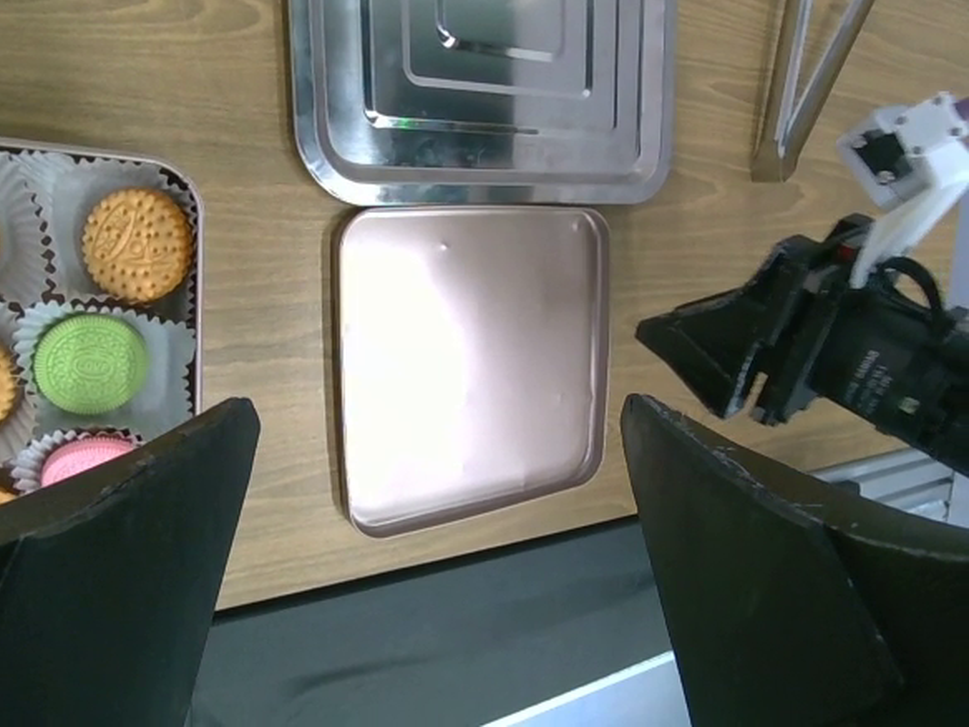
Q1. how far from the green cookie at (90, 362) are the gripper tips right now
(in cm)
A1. Distance is 19.8 centimetres.

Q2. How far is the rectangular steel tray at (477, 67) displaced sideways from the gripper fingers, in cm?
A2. It comes to 2.2 centimetres to the right.

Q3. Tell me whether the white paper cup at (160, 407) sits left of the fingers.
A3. Yes

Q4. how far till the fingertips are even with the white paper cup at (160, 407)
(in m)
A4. Roughly 0.082 metres ahead of the tips.

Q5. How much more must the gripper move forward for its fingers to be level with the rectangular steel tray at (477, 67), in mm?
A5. 269 millimetres.

